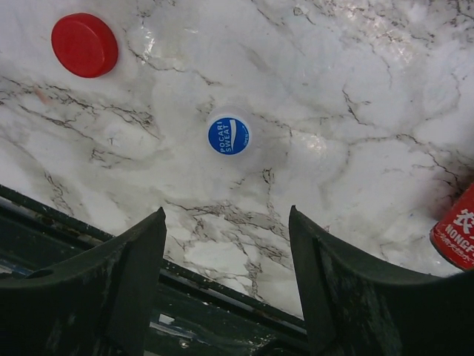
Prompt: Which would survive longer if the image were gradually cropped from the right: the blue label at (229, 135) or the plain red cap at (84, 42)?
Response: the plain red cap

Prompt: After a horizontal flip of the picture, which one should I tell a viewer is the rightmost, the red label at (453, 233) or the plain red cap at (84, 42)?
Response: the plain red cap

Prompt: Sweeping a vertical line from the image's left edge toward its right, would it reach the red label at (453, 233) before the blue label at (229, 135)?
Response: no

